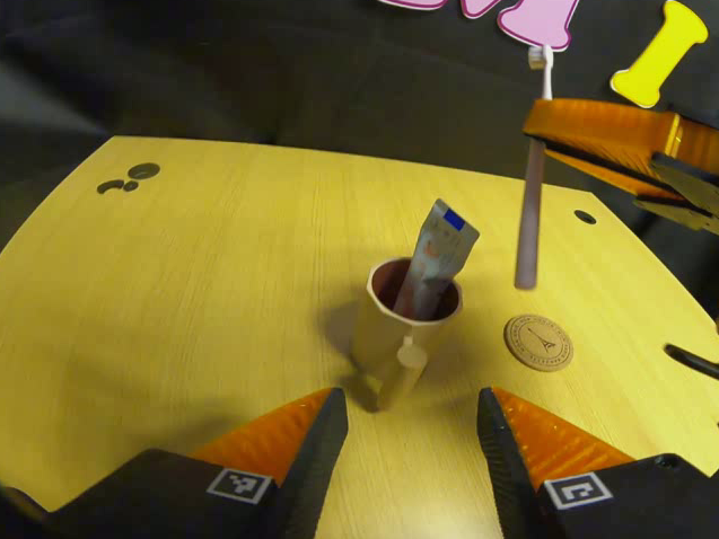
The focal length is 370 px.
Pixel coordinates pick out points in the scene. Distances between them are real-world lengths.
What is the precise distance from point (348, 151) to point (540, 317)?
444 mm

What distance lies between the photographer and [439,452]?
0.266 metres

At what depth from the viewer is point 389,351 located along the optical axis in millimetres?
271

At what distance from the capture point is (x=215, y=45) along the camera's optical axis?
406mm

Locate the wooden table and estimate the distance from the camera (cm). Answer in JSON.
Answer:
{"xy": [150, 306], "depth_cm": 31.4}

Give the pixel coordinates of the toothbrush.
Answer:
(532, 215)

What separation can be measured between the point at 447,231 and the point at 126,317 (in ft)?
1.004

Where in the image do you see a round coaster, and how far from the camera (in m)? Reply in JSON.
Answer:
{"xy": [538, 343], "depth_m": 0.373}

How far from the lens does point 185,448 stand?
22.5 centimetres

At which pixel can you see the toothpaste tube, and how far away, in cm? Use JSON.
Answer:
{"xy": [438, 263], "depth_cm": 25.4}

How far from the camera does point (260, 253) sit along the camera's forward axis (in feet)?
1.326

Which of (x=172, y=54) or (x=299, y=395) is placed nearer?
(x=299, y=395)

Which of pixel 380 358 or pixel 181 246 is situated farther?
pixel 181 246

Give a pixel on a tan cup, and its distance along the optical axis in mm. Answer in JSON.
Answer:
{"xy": [389, 334], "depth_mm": 259}

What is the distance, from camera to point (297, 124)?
0.554 metres

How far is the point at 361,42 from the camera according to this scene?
0.426 m

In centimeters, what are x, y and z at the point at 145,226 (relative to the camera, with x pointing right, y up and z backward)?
(-27.0, 5.2, -39.2)

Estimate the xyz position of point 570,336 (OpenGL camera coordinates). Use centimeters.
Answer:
(25.9, -10.3, -39.1)

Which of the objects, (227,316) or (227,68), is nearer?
(227,316)

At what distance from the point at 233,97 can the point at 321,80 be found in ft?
0.483

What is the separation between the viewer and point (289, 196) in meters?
0.501

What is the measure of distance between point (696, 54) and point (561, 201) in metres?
0.540
